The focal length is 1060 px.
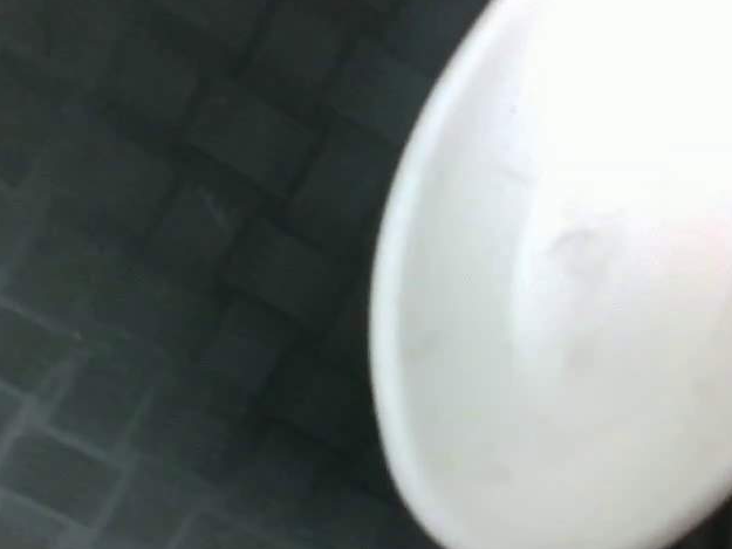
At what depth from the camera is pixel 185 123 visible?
0.389ft

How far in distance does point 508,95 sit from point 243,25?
1.19 inches

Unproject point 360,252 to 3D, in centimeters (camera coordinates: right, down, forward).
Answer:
(-0.1, -0.3, 12.5)

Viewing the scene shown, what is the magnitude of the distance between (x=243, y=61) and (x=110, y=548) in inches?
2.38

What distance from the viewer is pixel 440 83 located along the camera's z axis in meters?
0.113

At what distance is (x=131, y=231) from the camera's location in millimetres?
119

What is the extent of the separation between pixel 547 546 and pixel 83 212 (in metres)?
0.061

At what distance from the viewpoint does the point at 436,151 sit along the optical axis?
0.112 m

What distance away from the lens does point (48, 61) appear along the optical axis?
0.114 m

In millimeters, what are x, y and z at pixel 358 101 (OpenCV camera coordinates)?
(-1, -20, 122)

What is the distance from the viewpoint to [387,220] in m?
0.113

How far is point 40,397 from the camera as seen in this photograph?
12.1cm

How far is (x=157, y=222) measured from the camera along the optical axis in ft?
0.393

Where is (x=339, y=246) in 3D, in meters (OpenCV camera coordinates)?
(-0.003, -0.003, 0.124)

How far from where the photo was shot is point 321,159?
0.401ft

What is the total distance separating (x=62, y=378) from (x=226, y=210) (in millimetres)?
28

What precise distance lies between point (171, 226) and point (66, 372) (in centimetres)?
2.1
